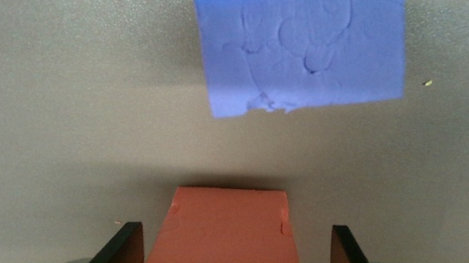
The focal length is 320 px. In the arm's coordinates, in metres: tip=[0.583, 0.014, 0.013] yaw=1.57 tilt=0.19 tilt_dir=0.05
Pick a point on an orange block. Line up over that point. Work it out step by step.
Orange block: at (225, 243)
Going straight down, the gripper lands at: (237, 243)
Gap right in the picture ≈ -0.003 m
Gap up in the picture ≈ 0.019 m
Picture right, in the arm's axes = (cos(yaw), sin(yaw)) = (cos(1.57), sin(1.57)) = (0.001, 1.000)
Picture up, in the arm's axes = (-sin(yaw), cos(yaw)) = (-1.000, 0.001)
Move = gap right * picture right + gap up * picture up = -0.003 * (0.001, 1.000) + 0.019 * (-1.000, 0.001) = (-0.019, -0.003) m
New position = tip + move = (0.583, 0.014) + (-0.019, -0.003) = (0.564, 0.011) m
Length of the move = sqrt((-0.019)^2 + (-0.003)^2) = 0.019 m
Lined up before moving (within 0.02 m)? 0.019 < 0.02, so yes
